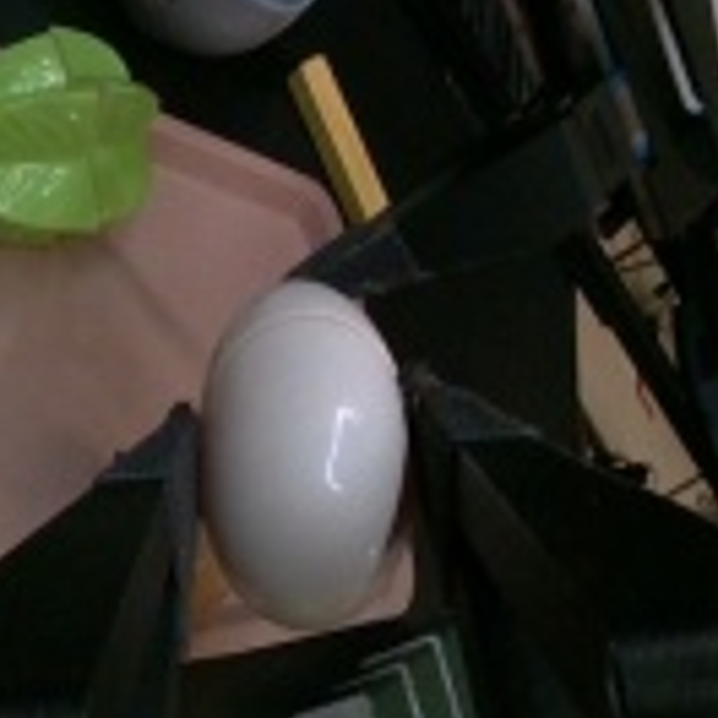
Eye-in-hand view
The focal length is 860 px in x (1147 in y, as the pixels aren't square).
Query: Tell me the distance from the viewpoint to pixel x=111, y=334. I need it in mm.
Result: 291mm
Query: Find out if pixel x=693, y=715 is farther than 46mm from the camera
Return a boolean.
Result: True
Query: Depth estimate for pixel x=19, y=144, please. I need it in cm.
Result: 24.3cm
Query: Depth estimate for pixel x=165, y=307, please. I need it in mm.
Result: 317mm
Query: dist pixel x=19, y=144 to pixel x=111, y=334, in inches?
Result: 2.6in
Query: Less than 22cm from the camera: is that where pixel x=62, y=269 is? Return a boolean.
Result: False
